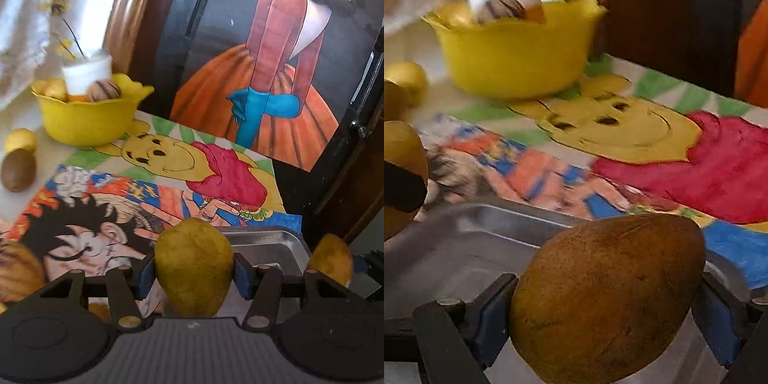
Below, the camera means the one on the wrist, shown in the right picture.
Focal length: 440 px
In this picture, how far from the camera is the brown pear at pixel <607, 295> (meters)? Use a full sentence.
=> The brown pear at pixel <607, 295> lies at roughly 0.104 m from the camera.
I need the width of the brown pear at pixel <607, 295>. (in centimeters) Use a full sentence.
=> Edge to edge, the brown pear at pixel <607, 295> spans 5.3 cm.
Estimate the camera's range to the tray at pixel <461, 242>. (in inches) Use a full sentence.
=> The z-distance from the camera to the tray at pixel <461, 242> is 10.4 in.
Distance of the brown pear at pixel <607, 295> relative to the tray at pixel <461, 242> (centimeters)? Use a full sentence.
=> The tray at pixel <461, 242> and the brown pear at pixel <607, 295> sit about 18.6 cm from each other.
